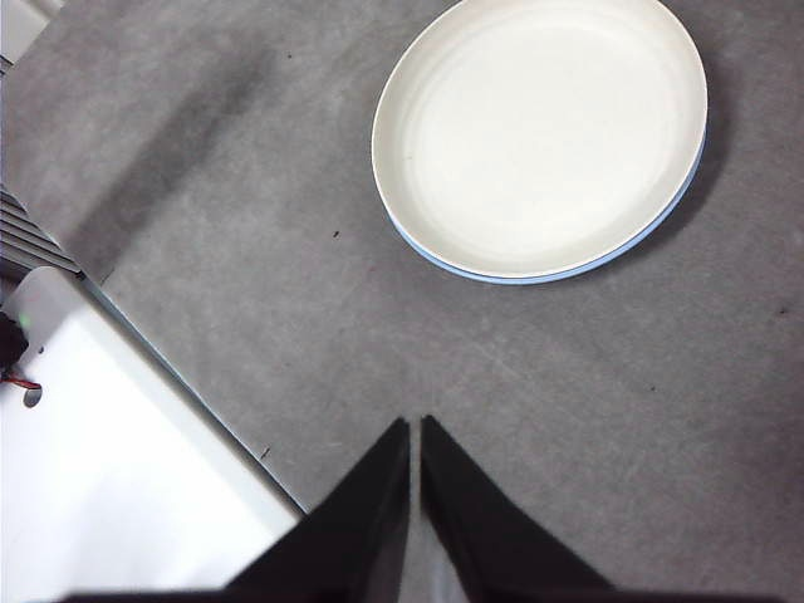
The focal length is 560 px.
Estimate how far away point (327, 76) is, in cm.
45.9
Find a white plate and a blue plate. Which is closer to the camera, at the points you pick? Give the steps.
White plate: pixel (542, 132), depth: about 36.9 cm
Blue plate: pixel (552, 271), depth: about 32.2 cm
Comparison: 32.2 < 36.9
Answer: blue plate
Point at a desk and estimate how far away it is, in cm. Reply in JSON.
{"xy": [251, 228], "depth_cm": 43.8}
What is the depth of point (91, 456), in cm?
41.6
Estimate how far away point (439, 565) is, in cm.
31.5
